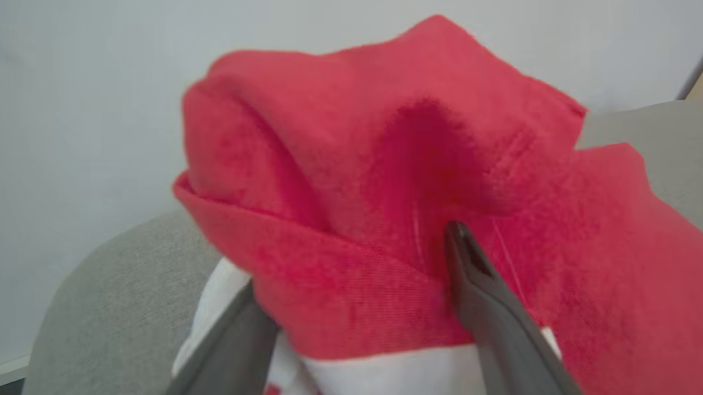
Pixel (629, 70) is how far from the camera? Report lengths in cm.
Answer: Seen from the camera, pixel (629, 70) lies at a depth of 51.8 cm.
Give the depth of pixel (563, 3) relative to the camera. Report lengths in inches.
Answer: The estimated depth of pixel (563, 3) from the camera is 15.6 in.
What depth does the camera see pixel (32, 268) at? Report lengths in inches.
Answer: Relative to the camera, pixel (32, 268) sits at a depth of 13.8 in.
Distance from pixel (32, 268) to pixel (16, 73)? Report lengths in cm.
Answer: The distance separating pixel (16, 73) and pixel (32, 268) is roughly 20.5 cm.
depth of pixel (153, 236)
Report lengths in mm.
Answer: The depth of pixel (153, 236) is 237 mm.
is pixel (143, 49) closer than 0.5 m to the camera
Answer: Yes.
